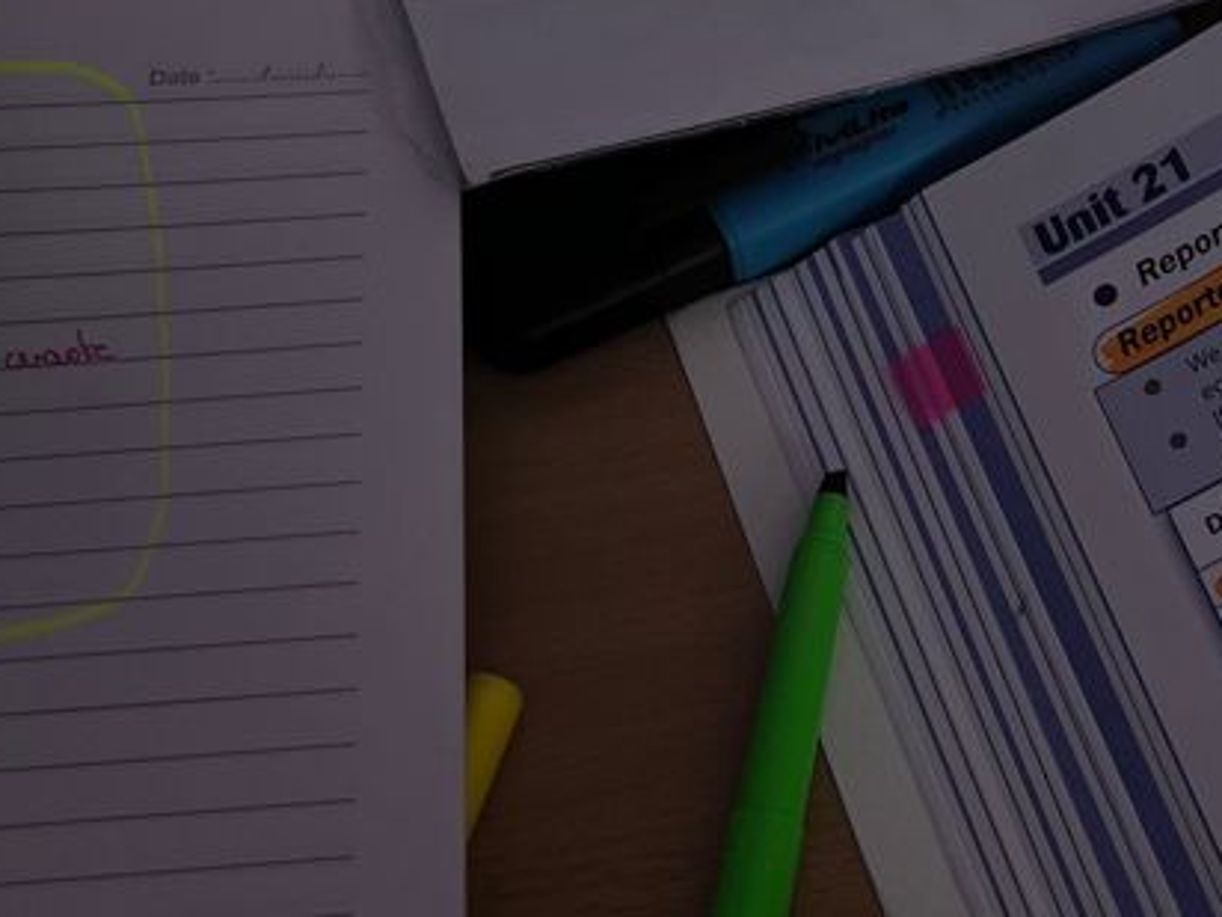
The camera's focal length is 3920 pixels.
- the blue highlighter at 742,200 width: 1.8 cm.
